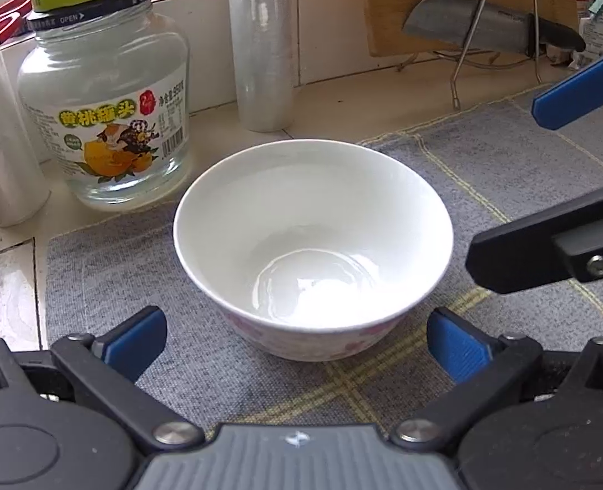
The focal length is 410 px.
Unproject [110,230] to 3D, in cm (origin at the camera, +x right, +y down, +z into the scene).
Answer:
(-11.6, -0.8, 23.5)

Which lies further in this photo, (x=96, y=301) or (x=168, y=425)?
(x=96, y=301)

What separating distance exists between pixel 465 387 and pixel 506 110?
0.356m

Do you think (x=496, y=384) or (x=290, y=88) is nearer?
(x=496, y=384)

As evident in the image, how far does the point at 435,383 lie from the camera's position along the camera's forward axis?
16.5cm

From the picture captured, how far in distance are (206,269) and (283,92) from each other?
0.195 m

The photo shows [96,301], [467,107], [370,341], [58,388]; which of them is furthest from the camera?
[467,107]

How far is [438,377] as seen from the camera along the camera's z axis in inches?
6.59

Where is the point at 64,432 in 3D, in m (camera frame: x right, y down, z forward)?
(-0.038, 0.031, 0.054)

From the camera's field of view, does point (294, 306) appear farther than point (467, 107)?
No

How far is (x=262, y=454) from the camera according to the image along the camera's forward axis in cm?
5.5

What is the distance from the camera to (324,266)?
8.18 inches

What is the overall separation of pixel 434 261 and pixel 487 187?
0.141 m

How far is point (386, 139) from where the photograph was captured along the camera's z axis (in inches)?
11.82

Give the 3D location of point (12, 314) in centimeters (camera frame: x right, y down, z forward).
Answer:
(-16.2, 4.3, 19.1)

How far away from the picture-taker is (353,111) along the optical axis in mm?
345

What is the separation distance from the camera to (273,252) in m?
0.208

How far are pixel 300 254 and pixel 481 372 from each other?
5.48 inches

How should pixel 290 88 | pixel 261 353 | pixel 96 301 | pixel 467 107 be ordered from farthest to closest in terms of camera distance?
pixel 467 107 > pixel 290 88 > pixel 96 301 > pixel 261 353

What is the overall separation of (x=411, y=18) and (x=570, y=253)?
0.950 feet

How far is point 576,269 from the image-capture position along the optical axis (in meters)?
0.072

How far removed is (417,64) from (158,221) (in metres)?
0.348

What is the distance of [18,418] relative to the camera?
0.054 metres
